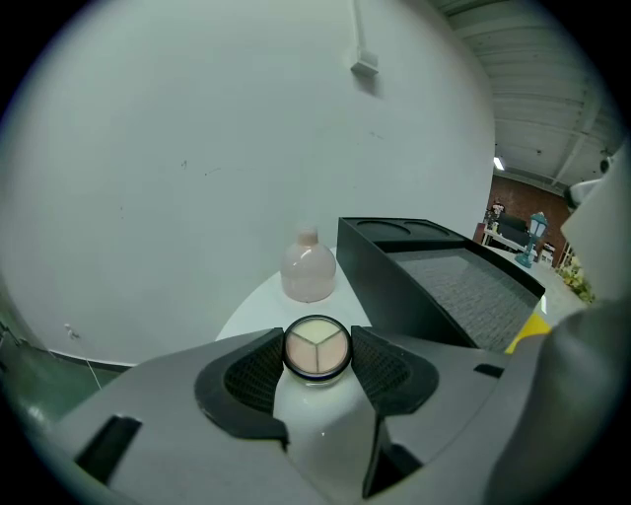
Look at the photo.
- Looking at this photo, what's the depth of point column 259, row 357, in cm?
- 6.2 centimeters or so.
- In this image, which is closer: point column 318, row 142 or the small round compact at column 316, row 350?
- The nearer one is the small round compact at column 316, row 350.
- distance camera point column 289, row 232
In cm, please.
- 46.5 centimeters or so.
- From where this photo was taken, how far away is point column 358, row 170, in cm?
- Roughly 45.4 centimeters from the viewpoint.
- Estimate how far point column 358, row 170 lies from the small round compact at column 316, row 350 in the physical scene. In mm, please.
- approx 525 millimeters
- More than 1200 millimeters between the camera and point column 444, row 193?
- No.
